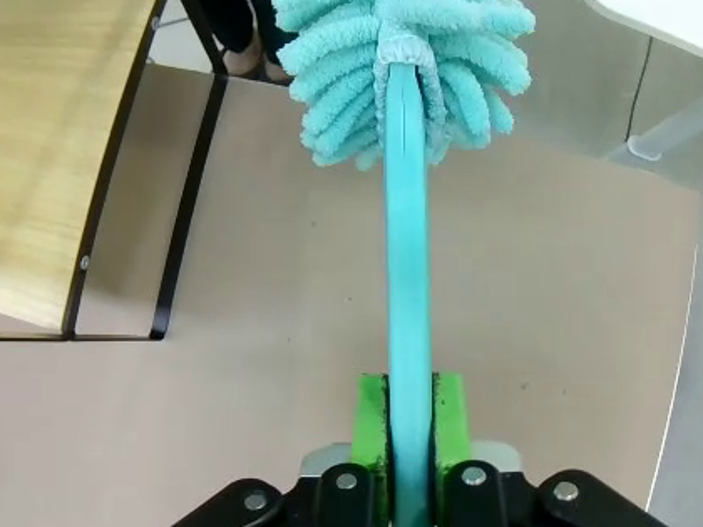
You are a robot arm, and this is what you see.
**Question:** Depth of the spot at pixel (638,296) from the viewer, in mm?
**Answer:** Approx. 431 mm

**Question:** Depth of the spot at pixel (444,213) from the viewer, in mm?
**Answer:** Approx. 435 mm

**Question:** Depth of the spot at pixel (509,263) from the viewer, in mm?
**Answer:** Approx. 432 mm

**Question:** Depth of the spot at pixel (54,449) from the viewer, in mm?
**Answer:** Approx. 413 mm

